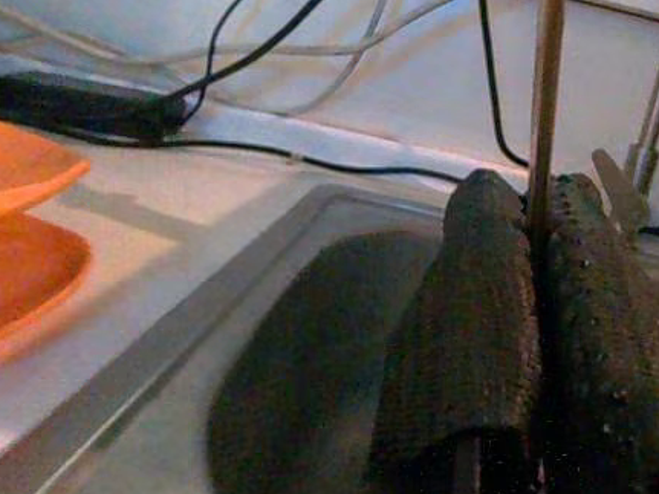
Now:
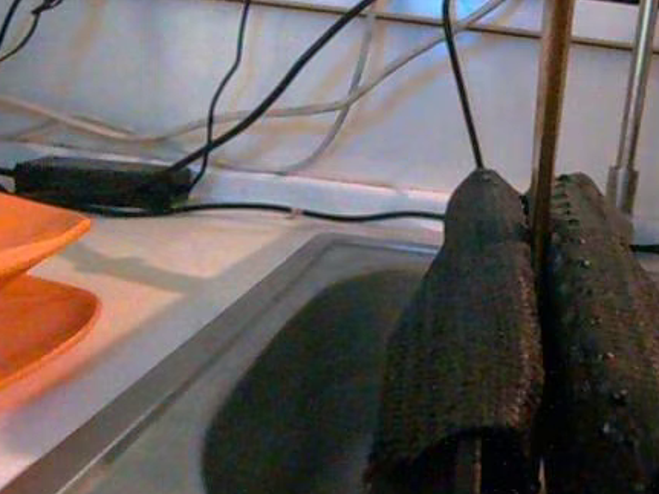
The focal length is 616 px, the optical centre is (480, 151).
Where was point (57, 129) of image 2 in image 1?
[41, 42]
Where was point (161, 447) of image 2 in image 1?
[163, 430]
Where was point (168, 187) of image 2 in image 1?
[161, 118]
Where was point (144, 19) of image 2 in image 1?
out of view
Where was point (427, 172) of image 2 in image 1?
[437, 129]
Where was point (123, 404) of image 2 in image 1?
[118, 373]
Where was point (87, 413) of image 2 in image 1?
[79, 381]
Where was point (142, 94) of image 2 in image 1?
[138, 13]
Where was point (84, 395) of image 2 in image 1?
[74, 357]
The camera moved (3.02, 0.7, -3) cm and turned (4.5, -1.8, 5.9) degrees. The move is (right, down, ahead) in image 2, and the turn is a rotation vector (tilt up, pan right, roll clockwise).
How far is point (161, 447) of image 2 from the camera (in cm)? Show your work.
Match in image 1: (163, 430)
Lens distortion: small
Without the rotation = (163, 430) rotated by (-4.5, 1.8, -5.9) degrees = (208, 517)
Parallax in y = 517 - 447 = 70 px
Pixels from centre = 517 - 151 = 366 px
Depth = (focal length · move down - pixels from centre · move ahead) / parallax = (616 · 0.7 - 366 · (-3)) / 70 = (431.2 - (-1098)) / 70 = 1529.2 / 70 = 21.8 cm
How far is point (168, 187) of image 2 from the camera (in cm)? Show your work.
Match in image 1: (161, 118)
Lens distortion: small
Without the rotation = (161, 118) rotated by (-4.5, 1.8, -5.9) degrees = (186, 198)
Parallax in x = 186 - 168 = 18 px
Pixels from centre = 186 - 480 = -294 px
Depth = (focal length · move right - pixels from centre · move ahead) / parallax = (616 · 3.02 - (-294) · (-3)) / 18 = (1860.32 - 882) / 18 = 978.32 / 18 = 54.4 cm
